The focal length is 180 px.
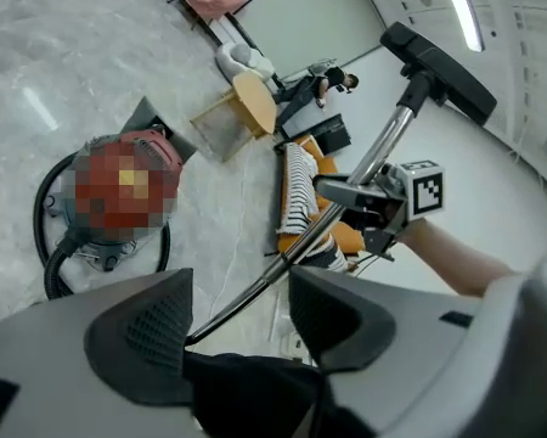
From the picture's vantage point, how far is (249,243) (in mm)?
1426

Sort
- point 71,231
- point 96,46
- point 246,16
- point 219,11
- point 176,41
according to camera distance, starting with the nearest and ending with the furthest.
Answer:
point 71,231, point 96,46, point 176,41, point 219,11, point 246,16

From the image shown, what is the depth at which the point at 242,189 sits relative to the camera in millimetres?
1541

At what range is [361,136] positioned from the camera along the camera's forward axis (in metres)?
3.077

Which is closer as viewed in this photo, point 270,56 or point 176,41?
point 176,41

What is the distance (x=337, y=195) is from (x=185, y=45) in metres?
2.351

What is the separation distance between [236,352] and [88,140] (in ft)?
4.539

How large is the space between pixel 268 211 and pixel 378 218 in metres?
1.571

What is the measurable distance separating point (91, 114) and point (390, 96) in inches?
156.82

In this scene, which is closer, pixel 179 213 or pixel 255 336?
pixel 179 213

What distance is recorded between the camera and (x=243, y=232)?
138.8 centimetres

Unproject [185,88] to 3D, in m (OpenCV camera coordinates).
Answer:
(-0.716, -1.092, 1.176)

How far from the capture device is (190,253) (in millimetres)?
925

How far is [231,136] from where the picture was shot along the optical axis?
63.78 inches

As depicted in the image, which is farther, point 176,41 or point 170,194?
point 176,41

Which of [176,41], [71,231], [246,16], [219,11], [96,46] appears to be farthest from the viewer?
[246,16]

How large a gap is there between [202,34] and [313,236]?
10.616ft

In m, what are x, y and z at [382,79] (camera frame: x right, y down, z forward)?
(1.968, -2.208, 2.427)

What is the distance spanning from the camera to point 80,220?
294 millimetres

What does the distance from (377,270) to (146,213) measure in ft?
5.974

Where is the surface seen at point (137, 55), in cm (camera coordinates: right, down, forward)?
(-95.3, -117.2, 77.0)

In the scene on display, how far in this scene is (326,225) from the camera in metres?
0.321

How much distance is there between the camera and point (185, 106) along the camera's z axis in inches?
44.71
